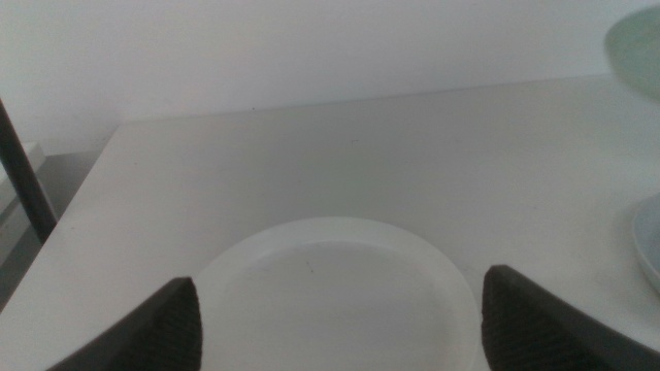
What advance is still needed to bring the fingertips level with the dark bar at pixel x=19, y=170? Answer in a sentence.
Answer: The fingertips would draw level with the dark bar at pixel x=19, y=170 after a forward move of 27.6 cm.
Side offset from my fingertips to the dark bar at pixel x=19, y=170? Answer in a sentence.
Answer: Seen from the wrist camera, the dark bar at pixel x=19, y=170 is offset from the fingertips by 26.7 cm left.
